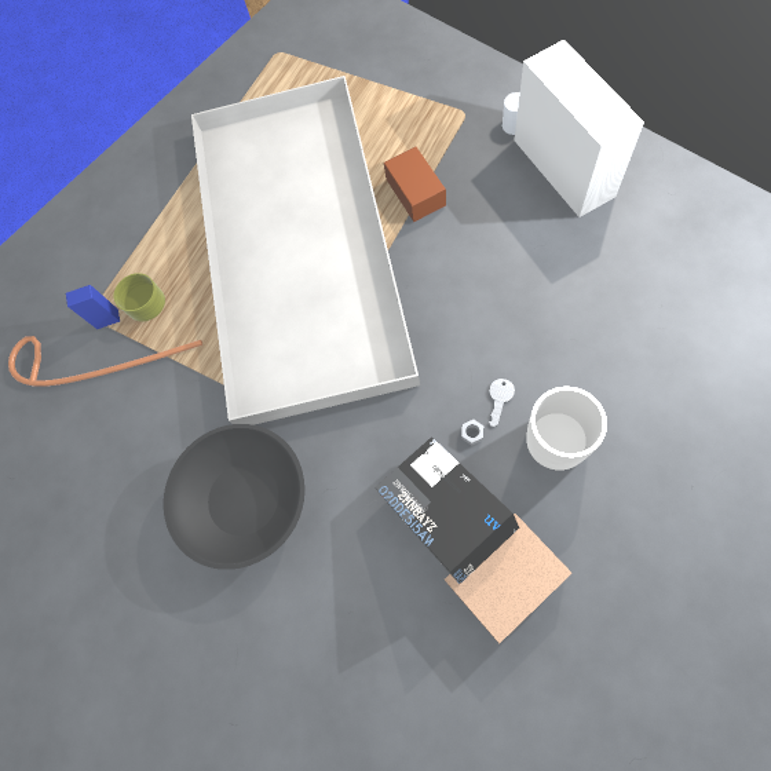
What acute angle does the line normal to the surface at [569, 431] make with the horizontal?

90 degrees.

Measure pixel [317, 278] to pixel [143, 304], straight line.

7.3 in.

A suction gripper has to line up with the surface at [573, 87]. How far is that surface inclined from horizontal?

0 degrees.

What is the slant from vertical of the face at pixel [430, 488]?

70 degrees.

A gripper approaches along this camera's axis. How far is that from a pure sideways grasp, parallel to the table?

69 degrees.

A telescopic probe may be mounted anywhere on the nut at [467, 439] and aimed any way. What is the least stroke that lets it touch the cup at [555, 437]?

1.5 in.

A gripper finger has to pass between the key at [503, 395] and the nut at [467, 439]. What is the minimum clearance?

0.3 in.

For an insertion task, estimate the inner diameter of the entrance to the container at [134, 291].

1.6 in.

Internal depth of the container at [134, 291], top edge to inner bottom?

0.8 in.

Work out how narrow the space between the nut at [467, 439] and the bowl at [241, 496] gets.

5.7 in.

